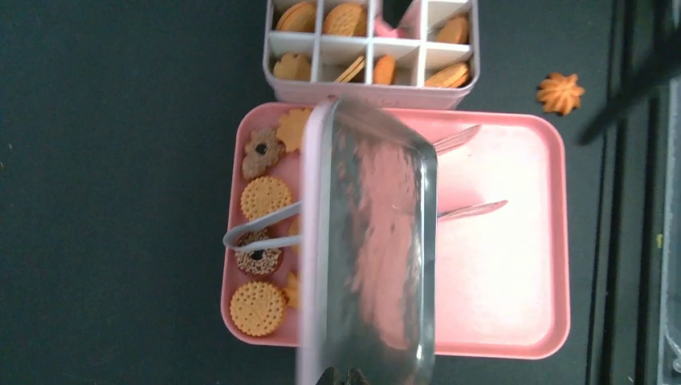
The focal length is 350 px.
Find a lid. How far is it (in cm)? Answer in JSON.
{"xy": [369, 160], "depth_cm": 18.0}
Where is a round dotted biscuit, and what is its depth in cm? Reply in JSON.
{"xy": [258, 298], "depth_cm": 30.7}
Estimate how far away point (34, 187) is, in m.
0.338
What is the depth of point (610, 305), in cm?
31.7
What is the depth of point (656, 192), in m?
0.329
